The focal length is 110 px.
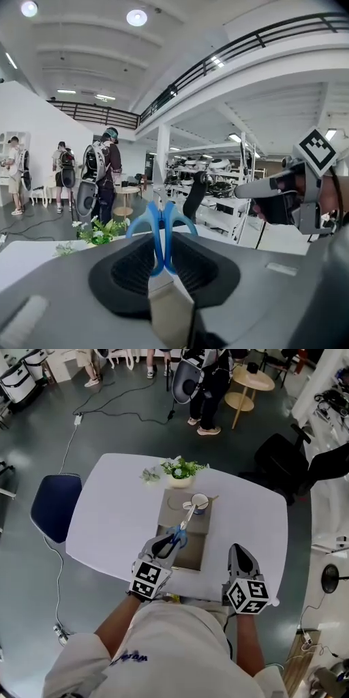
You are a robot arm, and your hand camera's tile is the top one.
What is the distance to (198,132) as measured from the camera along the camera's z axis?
161.35 inches

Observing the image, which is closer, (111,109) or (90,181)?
(90,181)

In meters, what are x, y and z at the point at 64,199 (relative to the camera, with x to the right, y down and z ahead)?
(-3.112, 0.707, 2.244)

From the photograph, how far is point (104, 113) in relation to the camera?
3.930 meters

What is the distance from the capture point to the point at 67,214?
1.722 meters

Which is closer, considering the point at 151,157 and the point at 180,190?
the point at 180,190

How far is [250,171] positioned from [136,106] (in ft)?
23.309

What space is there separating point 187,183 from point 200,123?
2042 millimetres

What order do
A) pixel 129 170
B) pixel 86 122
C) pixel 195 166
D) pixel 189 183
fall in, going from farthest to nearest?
1. pixel 129 170
2. pixel 86 122
3. pixel 189 183
4. pixel 195 166

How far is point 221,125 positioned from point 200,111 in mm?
1369

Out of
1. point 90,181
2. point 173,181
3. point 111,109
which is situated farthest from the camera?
point 111,109

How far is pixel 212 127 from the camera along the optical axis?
11.162 ft

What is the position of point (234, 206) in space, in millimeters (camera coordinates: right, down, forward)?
(826, 430, 1408)

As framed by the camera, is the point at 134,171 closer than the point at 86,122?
No

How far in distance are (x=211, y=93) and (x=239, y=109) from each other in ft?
3.378

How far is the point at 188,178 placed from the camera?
252.9 centimetres

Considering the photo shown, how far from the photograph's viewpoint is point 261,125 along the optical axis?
2.657m

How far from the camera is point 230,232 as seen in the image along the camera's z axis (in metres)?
1.404

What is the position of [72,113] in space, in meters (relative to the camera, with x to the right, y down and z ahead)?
(-4.072, -2.545, 3.099)

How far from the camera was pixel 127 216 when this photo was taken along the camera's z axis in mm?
2266

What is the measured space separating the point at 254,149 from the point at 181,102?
177.0cm

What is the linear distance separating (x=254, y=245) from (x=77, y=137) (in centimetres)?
510.0

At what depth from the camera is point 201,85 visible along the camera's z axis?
65.88 inches
